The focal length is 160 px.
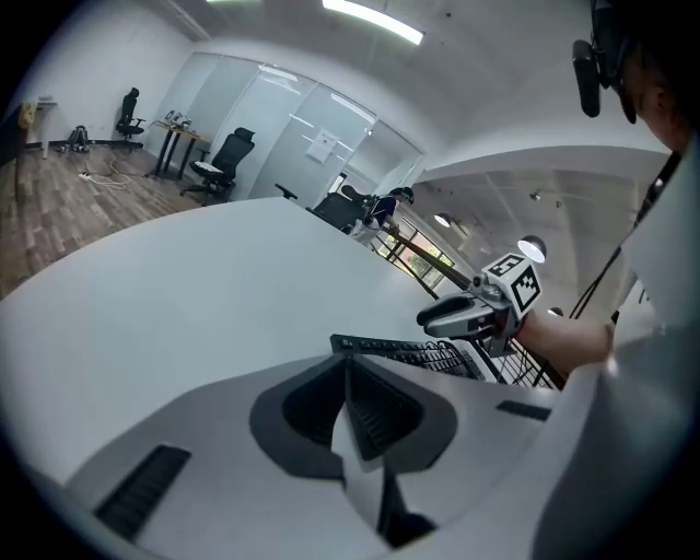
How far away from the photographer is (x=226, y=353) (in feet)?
0.419

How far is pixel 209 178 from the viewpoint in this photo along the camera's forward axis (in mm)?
1679

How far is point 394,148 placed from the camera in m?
2.380

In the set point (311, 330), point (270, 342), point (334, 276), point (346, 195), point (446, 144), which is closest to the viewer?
point (270, 342)

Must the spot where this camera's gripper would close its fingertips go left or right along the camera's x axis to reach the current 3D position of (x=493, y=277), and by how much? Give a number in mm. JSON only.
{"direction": "right", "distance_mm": 212}

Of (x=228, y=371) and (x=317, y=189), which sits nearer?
(x=228, y=371)

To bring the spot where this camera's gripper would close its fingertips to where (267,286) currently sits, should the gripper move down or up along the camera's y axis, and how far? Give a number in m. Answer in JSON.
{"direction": "up", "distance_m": 0.039}

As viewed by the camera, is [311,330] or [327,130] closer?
[311,330]

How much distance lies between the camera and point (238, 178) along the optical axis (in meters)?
2.334

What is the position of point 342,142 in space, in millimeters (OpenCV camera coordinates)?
(-86, -2134, 2226)

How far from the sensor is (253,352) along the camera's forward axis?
14.7cm

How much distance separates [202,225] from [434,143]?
3.439m

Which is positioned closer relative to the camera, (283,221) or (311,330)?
(311,330)

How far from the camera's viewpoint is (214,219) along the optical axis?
0.281m

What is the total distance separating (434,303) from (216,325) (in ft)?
1.020

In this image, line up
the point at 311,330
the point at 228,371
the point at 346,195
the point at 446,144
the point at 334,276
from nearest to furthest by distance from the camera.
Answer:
the point at 228,371
the point at 311,330
the point at 334,276
the point at 346,195
the point at 446,144

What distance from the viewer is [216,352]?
12.1 centimetres

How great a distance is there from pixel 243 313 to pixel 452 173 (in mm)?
2807

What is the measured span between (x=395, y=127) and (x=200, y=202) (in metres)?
3.201

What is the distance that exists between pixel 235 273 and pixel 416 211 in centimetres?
641.1

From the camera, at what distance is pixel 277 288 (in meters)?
0.249

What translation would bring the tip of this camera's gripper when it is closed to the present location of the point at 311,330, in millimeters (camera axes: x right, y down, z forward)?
(-60, 22, 112)

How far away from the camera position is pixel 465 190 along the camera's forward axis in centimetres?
396.5

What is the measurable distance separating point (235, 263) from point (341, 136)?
2.950m

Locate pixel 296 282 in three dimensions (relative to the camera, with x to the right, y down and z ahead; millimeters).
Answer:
(-94, 11, 296)

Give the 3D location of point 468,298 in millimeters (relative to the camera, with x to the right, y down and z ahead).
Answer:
(200, 36, 240)

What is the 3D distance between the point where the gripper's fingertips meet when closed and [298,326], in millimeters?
129
